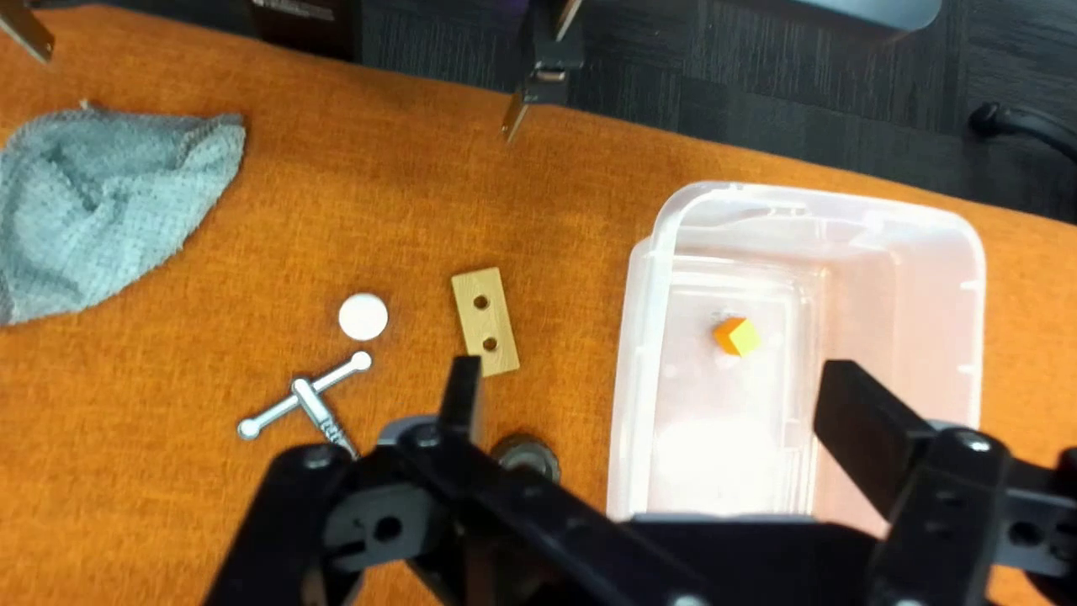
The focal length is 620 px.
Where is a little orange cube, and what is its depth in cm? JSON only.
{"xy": [734, 337], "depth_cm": 53.2}
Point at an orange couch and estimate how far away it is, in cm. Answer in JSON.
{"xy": [151, 438], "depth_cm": 46.1}
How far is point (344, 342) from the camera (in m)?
0.49
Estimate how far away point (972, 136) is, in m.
1.20
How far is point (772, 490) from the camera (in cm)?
58.0
